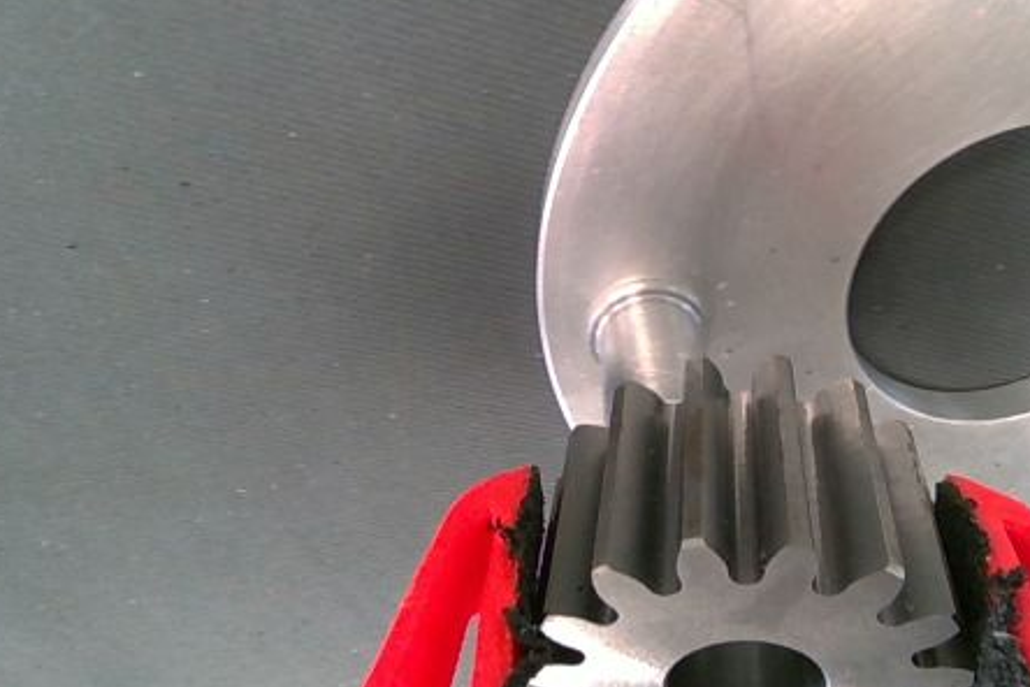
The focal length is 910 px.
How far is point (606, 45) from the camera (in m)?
0.11
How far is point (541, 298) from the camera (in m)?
0.12
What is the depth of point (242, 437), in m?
0.14
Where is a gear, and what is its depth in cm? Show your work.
Location: (752, 609)
Edge pixels: (545, 588), (946, 575)
Apparent span = sqrt((946 - 545)**2 + (588 - 575)**2) = 401 px
True span ~ 3.7 cm
Distance from the camera = focal length * true span / apparent span = 910 * 3.7 / 401 = 8.4 cm
